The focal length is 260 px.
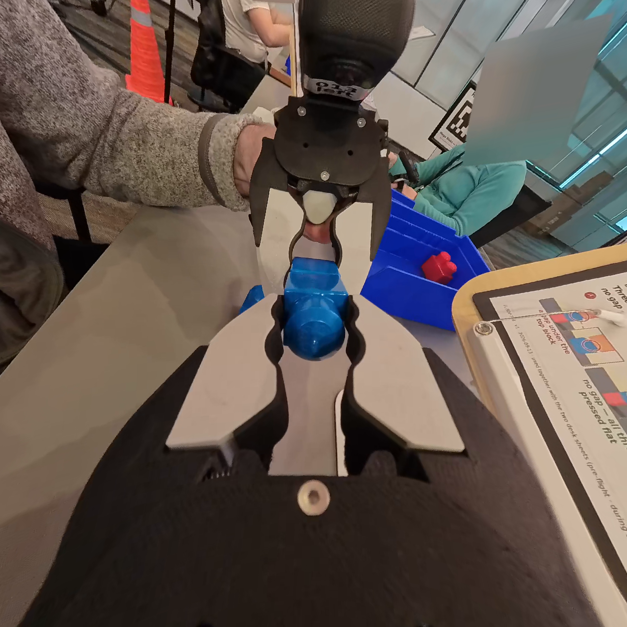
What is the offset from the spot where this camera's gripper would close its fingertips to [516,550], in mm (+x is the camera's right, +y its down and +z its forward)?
(36, 50, -98)

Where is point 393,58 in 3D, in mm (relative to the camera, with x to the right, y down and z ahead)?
(32, -103, 107)

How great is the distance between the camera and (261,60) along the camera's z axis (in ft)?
5.68

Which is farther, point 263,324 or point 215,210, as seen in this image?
point 215,210

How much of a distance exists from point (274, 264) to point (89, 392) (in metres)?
0.19

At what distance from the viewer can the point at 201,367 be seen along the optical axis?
0.275ft

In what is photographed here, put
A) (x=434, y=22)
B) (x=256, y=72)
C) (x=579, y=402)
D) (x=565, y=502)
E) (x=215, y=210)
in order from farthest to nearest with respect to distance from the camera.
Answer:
(x=434, y=22)
(x=256, y=72)
(x=215, y=210)
(x=579, y=402)
(x=565, y=502)

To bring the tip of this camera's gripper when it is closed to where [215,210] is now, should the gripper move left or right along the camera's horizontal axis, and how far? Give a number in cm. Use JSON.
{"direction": "left", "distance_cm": 15.7}

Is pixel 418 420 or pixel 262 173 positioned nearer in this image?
pixel 418 420

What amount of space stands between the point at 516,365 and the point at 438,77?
5508mm

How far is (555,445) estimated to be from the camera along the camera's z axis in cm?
16.1

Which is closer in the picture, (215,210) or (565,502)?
(565,502)

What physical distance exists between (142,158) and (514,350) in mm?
406

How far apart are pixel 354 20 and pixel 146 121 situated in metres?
0.28

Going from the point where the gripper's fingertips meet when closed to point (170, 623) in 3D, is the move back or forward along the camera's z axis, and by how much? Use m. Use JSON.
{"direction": "back", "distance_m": 0.108}

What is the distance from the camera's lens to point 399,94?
4.07 m

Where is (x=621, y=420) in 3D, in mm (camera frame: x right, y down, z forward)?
(185, 64, 158)

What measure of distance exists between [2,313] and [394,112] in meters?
5.38

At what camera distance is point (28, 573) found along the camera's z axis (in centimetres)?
15.7

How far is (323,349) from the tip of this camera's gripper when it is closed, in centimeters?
3.8

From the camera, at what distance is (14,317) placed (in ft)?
0.86

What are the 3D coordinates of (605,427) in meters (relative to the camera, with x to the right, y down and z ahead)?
(0.176, 0.069, 0.158)

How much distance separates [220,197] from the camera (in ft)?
0.94

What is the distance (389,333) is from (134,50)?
283.2 centimetres

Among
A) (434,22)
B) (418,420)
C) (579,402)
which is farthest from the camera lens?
(434,22)

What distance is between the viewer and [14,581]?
0.505 feet

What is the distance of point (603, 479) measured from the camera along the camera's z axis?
0.477 feet
